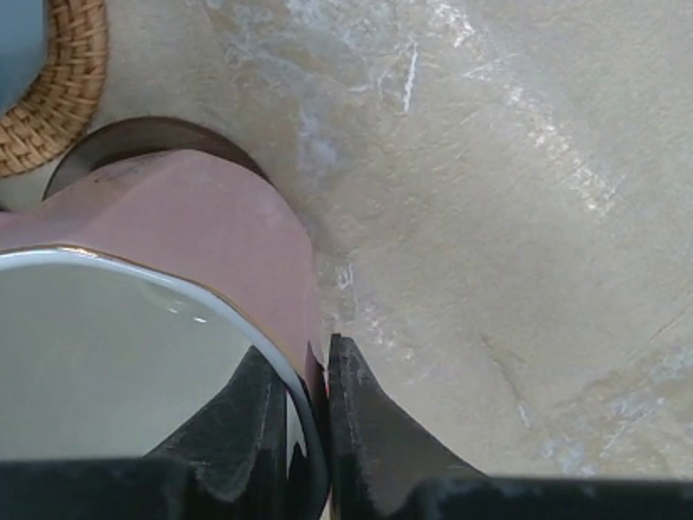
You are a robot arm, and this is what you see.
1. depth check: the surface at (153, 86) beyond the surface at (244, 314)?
yes
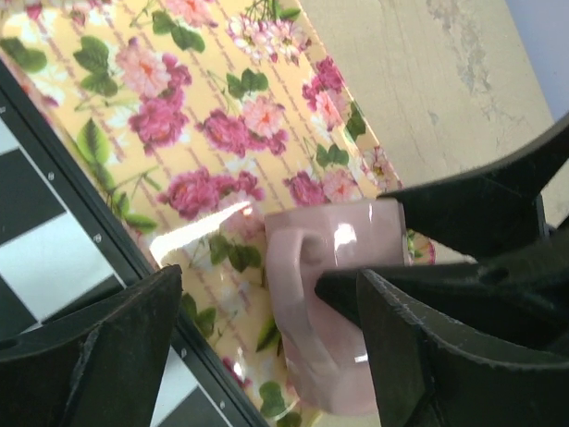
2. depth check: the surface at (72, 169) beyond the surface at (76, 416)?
yes
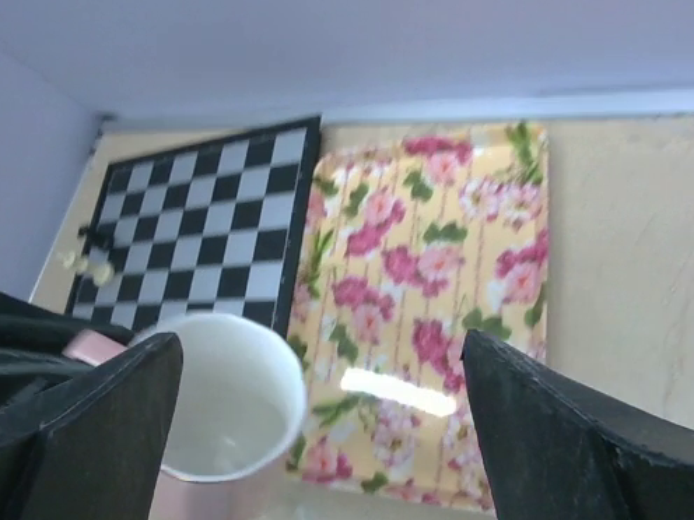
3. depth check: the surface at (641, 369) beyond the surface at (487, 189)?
no
